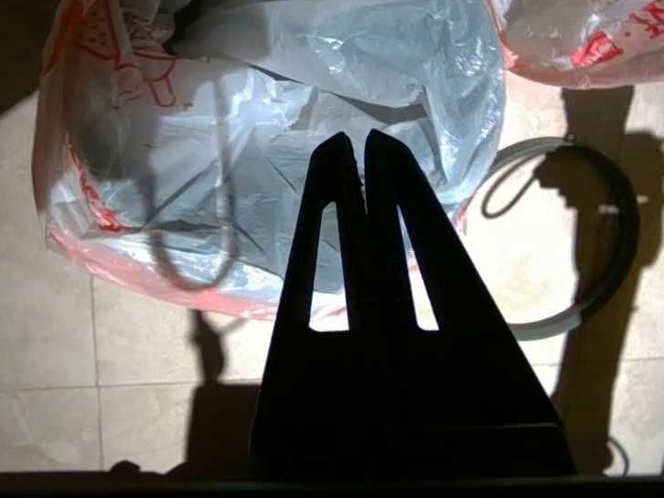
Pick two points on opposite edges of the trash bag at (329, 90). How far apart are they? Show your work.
Real size ~ 26.2 cm
Edges: (40, 89), (502, 91)
Size in the image = sqrt((502 - 40)**2 + (91 - 89)**2) = 462 px
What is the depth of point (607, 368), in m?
0.781
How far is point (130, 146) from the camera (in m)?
0.356
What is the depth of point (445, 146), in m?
0.355
